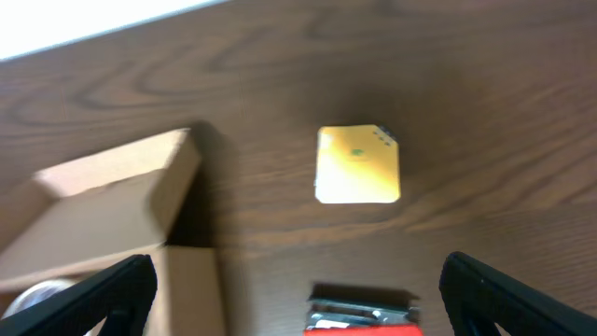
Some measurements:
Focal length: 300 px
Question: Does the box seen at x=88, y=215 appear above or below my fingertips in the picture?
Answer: above

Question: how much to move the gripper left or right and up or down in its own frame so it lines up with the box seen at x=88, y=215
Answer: left: 0.214 m, down: 0.102 m

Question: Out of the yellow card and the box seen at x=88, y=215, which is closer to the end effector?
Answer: yellow card

